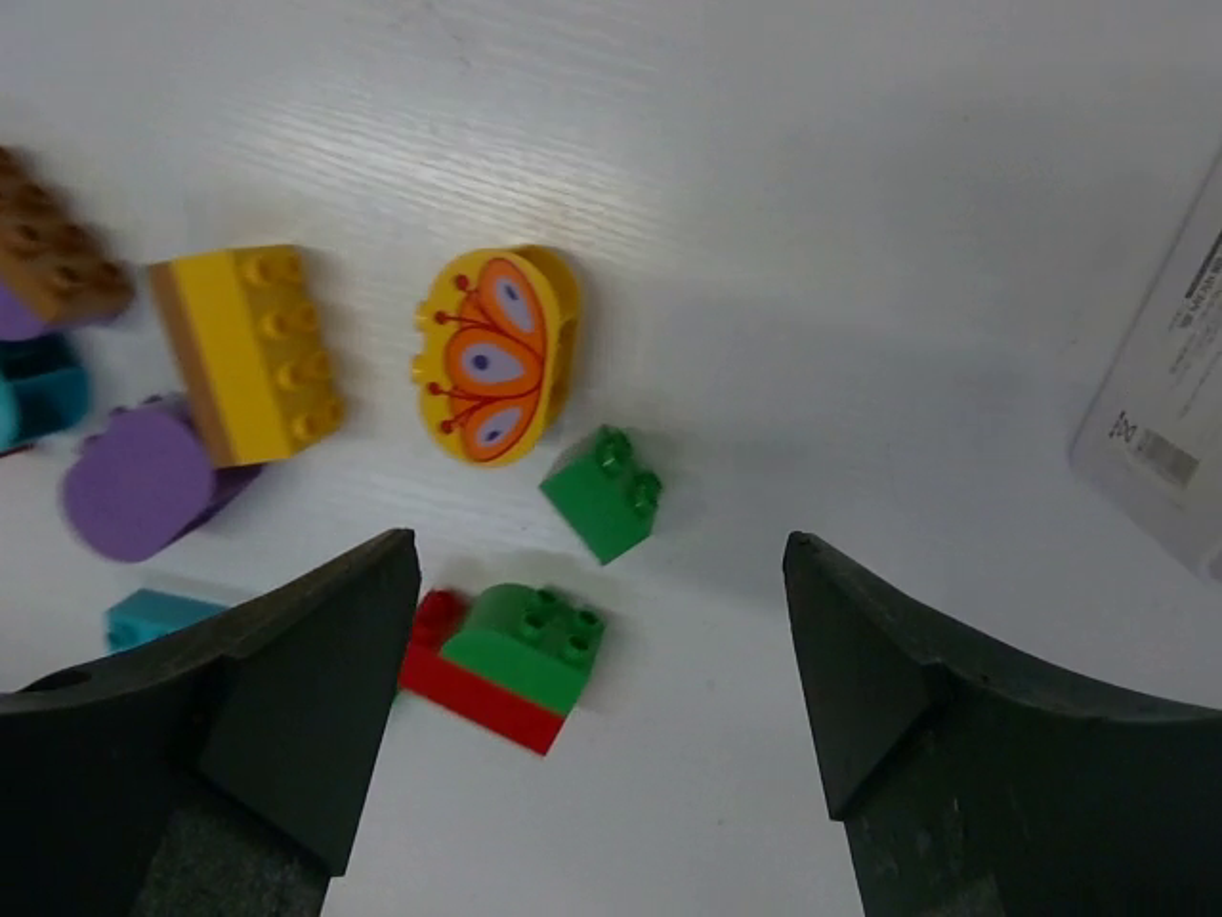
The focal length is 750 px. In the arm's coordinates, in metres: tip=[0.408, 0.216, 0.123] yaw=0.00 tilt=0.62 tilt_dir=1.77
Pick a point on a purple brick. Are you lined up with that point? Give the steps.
Purple brick: at (142, 486)
Spot straight below the gripper: (656, 431)
Error right in the image ≈ -0.161 m
Error up in the image ≈ -0.015 m
Image right, in the arm's axes = (cos(yaw), sin(yaw)) = (cos(0.00), sin(0.00)) = (1.000, 0.000)
Image up, in the arm's axes = (-sin(yaw), cos(yaw)) = (0.000, 1.000)
Move = error right * image right + error up * image up = -0.161 * (1.000, 0.000) + (-0.015) * (0.000, 1.000) = (-0.161, -0.015) m
Goal = tip + move = (0.408, 0.216) + (-0.161, -0.015) = (0.247, 0.201) m
Length of the move = sqrt((-0.161)^2 + (-0.015)^2) = 0.162 m
Lined up (within 0.02 m)? 0.162 >= 0.02, so no
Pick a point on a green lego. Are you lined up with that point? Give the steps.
Green lego: at (524, 639)
Spot straight below the gripper: (656, 431)
Error right in the image ≈ -0.039 m
Error up in the image ≈ -0.064 m
Image right, in the arm's axes = (cos(yaw), sin(yaw)) = (cos(0.00), sin(0.00)) = (1.000, 0.000)
Image up, in the arm's axes = (-sin(yaw), cos(yaw)) = (0.000, 1.000)
Move = error right * image right + error up * image up = -0.039 * (1.000, 0.000) + (-0.064) * (0.000, 1.000) = (-0.039, -0.064) m
Goal = tip + move = (0.408, 0.216) + (-0.039, -0.064) = (0.369, 0.152) m
Length of the move = sqrt((-0.039)^2 + (-0.064)^2) = 0.075 m
Lined up (within 0.02 m)? 0.075 >= 0.02, so no
